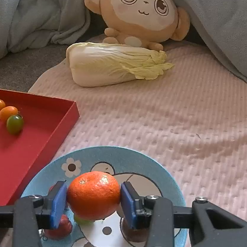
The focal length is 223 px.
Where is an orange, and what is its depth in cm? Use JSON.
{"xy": [93, 199], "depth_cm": 13.4}
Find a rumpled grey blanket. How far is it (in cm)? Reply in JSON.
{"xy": [11, 17], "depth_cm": 50.6}
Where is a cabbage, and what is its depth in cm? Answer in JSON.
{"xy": [112, 64], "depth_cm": 38.0}
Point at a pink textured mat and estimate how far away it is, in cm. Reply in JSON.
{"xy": [213, 133], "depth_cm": 30.1}
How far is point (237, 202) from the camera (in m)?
0.233
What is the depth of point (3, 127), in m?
0.392
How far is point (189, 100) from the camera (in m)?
0.353
